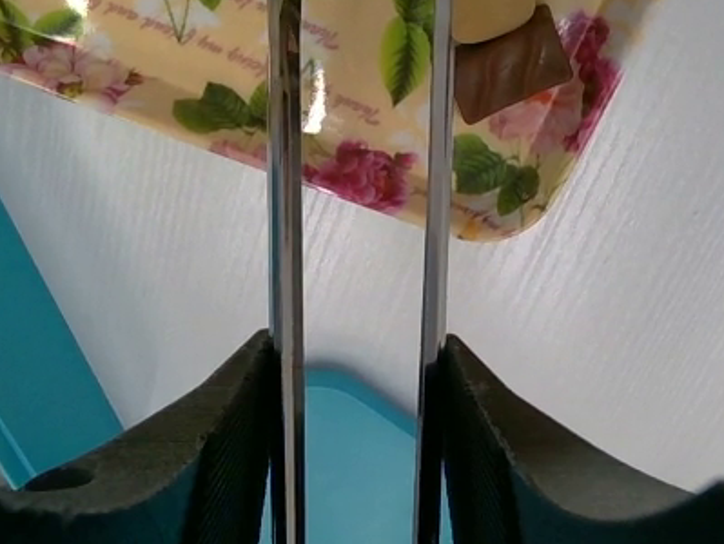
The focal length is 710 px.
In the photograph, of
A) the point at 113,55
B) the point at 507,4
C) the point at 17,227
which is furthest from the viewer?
the point at 17,227

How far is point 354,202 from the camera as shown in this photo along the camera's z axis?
21.6 cm

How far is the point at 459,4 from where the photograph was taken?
19.1cm

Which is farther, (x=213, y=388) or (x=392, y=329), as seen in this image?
(x=392, y=329)

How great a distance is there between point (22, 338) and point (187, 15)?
11.9 centimetres

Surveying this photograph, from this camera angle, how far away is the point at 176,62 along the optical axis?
21.4cm

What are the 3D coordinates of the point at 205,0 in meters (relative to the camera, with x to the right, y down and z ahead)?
(-0.045, -0.079, 0.205)

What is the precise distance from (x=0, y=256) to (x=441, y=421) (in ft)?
0.59

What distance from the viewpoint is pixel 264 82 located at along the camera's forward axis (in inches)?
8.47

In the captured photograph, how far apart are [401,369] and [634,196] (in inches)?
3.98

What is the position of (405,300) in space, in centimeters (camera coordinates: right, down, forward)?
(1.5, 1.0, 25.0)

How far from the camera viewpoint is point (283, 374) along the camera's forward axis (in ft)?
0.42

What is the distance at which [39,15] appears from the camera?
0.21m

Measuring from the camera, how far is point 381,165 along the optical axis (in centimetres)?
22.4

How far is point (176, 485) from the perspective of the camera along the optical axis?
0.07 m

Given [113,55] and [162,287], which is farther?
[162,287]

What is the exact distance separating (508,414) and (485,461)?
0.58 inches

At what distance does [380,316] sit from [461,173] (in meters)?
0.06

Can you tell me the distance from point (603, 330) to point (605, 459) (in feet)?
0.58

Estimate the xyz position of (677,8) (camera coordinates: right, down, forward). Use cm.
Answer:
(9.1, -7.6, 20.0)

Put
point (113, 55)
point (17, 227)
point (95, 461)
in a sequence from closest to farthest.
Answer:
point (95, 461) → point (113, 55) → point (17, 227)

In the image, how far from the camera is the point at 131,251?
9.74 inches

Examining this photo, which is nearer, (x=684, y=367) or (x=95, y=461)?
(x=95, y=461)
